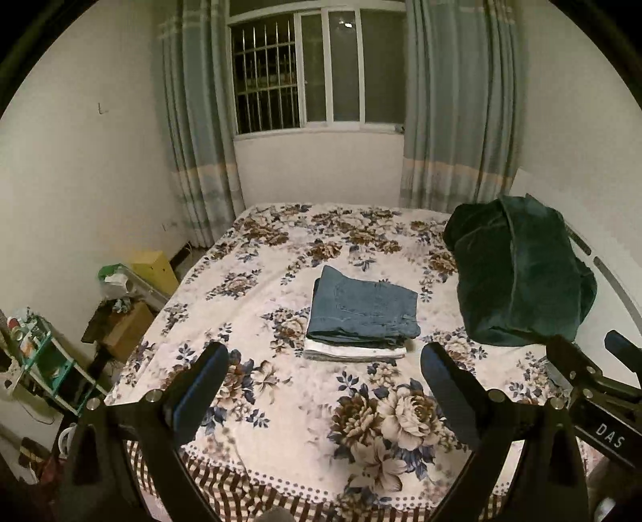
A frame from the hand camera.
closer one? point <378, 91> / the cardboard box at pixel <129, 329>
That's the cardboard box at pixel <129, 329>.
Guess how far the jeans is from the lens. (in m)
0.69 metres.
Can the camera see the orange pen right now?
Nope
Can you tell if the yellow box at pixel <155, 269> is more than 0.69 metres away from the camera?
Yep
